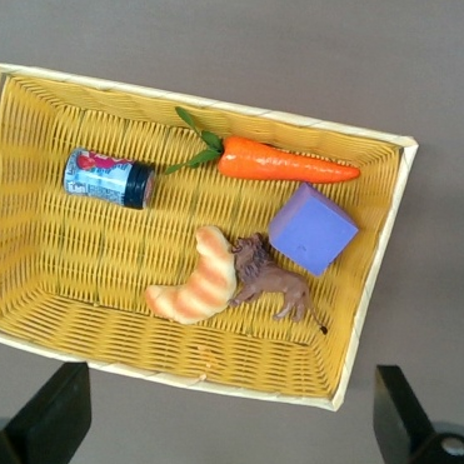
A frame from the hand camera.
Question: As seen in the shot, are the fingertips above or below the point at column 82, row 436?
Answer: above

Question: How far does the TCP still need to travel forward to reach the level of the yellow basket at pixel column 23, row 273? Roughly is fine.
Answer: approx. 36 cm

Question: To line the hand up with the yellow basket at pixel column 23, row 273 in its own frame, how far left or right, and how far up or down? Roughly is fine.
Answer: left by 26 cm, down by 6 cm

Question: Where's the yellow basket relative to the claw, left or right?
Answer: left

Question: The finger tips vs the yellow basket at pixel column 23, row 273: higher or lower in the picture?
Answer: lower

